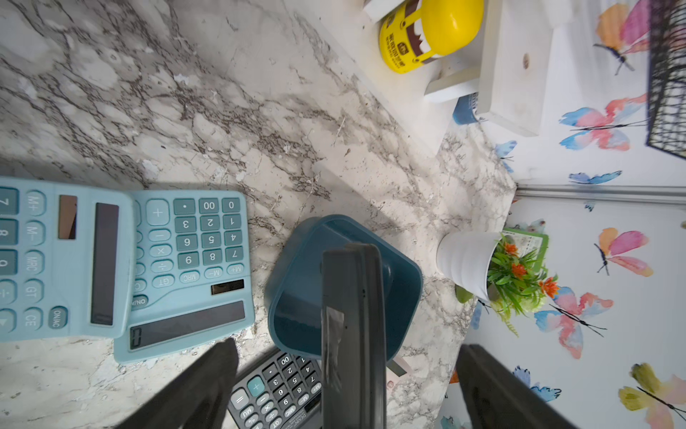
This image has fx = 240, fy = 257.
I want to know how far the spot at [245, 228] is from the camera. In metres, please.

The estimated depth of the spot at [245, 228] from the camera is 0.278m.

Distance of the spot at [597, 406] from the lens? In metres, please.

The camera sees the spot at [597, 406] at a depth of 0.491m.

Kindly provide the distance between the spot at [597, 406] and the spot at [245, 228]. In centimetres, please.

The spot at [597, 406] and the spot at [245, 228] sit about 75.2cm from each other.

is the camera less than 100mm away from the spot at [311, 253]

no

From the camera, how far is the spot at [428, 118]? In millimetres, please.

Looking through the camera, the spot at [428, 118] is about 428mm away.

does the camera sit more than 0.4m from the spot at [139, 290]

no

